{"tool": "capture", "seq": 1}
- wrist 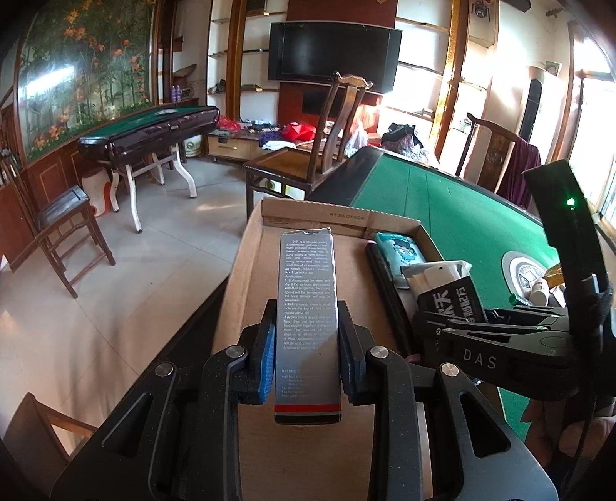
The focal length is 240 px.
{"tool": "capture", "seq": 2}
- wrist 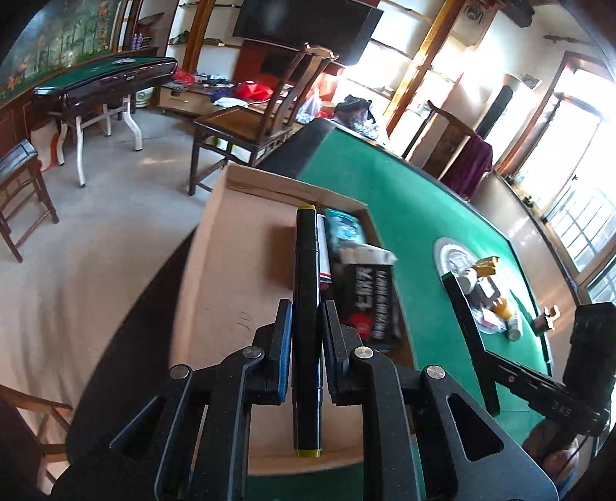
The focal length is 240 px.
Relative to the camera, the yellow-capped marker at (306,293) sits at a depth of 11.9 centimetres.
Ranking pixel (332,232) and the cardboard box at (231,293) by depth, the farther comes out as pixel (332,232).
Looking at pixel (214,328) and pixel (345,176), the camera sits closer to pixel (214,328).
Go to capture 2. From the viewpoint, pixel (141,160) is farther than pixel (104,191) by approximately 27.6 centimetres.
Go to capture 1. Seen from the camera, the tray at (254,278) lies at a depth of 22.0 centimetres.
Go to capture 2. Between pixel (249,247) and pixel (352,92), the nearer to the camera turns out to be pixel (249,247).
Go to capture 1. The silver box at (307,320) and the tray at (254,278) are 13.3 centimetres apart.
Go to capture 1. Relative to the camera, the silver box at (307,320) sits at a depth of 9.7 centimetres.
